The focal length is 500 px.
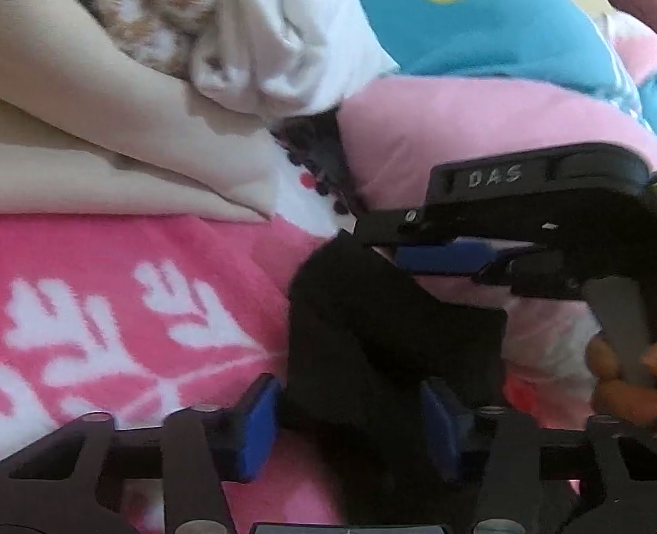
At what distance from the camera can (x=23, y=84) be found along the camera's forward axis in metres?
0.100

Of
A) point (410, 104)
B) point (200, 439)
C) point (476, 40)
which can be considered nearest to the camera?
point (200, 439)

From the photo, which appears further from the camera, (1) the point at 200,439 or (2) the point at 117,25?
(2) the point at 117,25

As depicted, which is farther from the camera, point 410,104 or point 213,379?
point 410,104

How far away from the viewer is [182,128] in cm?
14.6

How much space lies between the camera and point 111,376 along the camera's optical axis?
0.121 meters

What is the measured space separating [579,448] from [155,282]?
12.9 cm

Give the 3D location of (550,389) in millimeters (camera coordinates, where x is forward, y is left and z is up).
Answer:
(320, -154, -85)

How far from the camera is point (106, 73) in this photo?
0.111 meters

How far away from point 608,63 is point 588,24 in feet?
0.119

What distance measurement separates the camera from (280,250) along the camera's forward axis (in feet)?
0.755

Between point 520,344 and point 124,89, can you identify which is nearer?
point 124,89

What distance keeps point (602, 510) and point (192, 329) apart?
0.129m

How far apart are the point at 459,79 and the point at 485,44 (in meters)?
0.058

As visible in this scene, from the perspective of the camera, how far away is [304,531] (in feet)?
0.202

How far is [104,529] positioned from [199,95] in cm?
12.3

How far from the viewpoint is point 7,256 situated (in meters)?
0.113

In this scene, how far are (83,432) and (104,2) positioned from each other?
10.4 cm

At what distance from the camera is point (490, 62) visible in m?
0.321

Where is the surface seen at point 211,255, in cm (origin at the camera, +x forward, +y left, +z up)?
(18.2, 4.3, 0.4)

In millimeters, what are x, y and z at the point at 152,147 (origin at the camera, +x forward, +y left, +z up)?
(144, 53, 36)

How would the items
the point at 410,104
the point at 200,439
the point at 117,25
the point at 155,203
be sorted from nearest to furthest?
the point at 200,439 → the point at 117,25 → the point at 155,203 → the point at 410,104

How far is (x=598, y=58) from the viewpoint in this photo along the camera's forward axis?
336 mm
